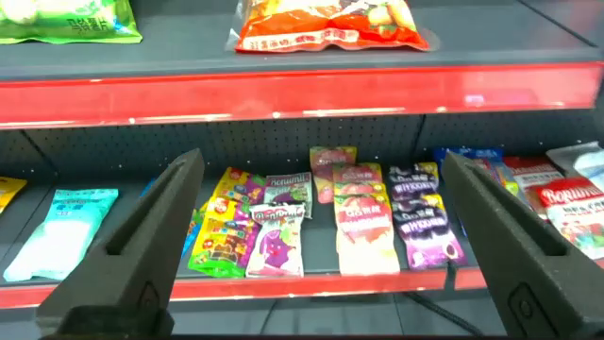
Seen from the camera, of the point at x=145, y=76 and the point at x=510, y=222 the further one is the point at x=145, y=76.
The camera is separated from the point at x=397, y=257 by 588 mm.
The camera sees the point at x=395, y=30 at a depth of 279 mm.
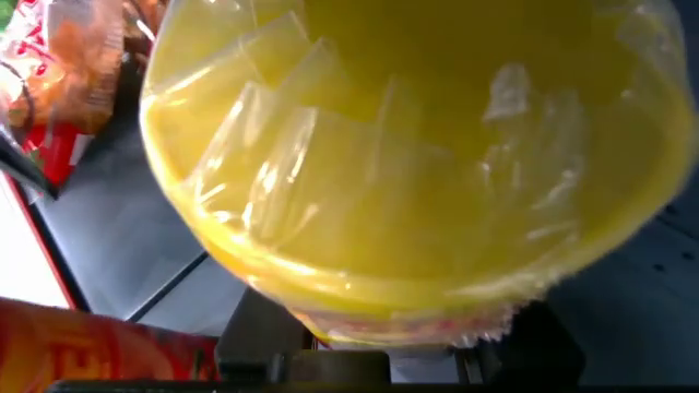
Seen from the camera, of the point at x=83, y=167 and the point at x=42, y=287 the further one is the point at x=83, y=167.
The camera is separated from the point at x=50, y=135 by 319 mm.
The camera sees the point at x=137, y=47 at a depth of 327 mm.
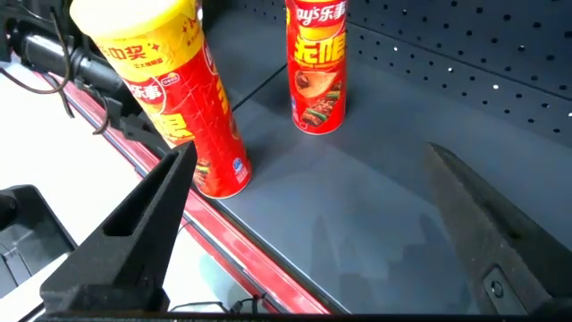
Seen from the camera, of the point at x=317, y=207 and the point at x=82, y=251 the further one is the point at x=317, y=207.
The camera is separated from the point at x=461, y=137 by 338 mm.
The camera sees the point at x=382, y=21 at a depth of 367 mm.
